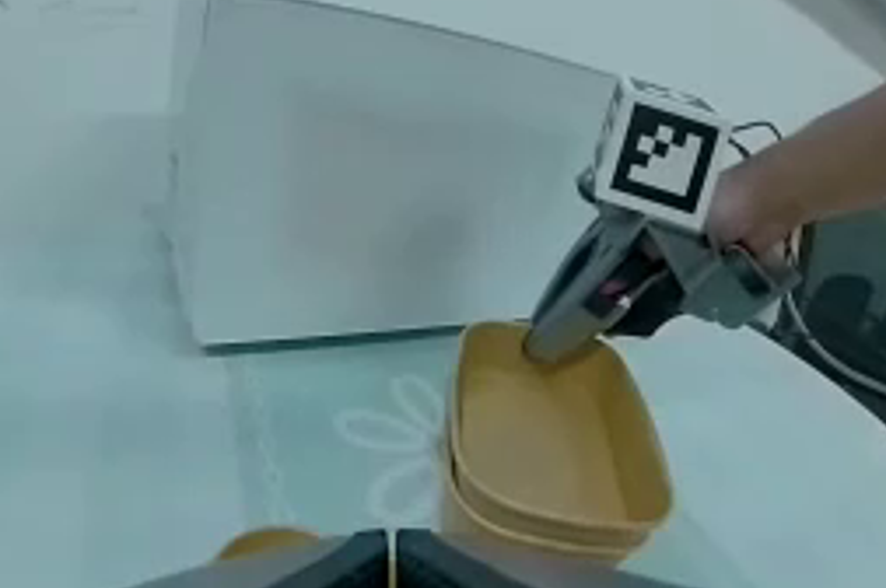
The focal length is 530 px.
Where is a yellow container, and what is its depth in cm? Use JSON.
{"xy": [558, 463], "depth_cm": 33.1}
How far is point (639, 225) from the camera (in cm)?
29.1
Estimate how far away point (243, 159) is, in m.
0.323
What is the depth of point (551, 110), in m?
0.403
